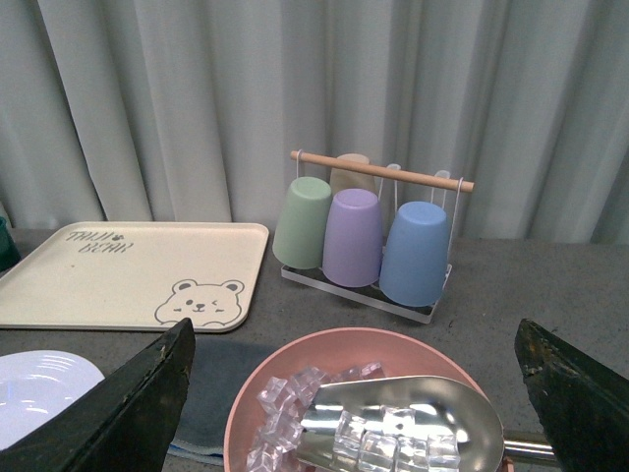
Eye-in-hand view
Along the direction of approach, how far does the pink bowl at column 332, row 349 lie ahead of the tips?
[A] 188 mm [B] 122 mm [C] 80 mm
A
Vertically, in the gripper's view, how far is the pink bowl from the jaws' center line?
[A] 199 mm up [B] 199 mm down
B
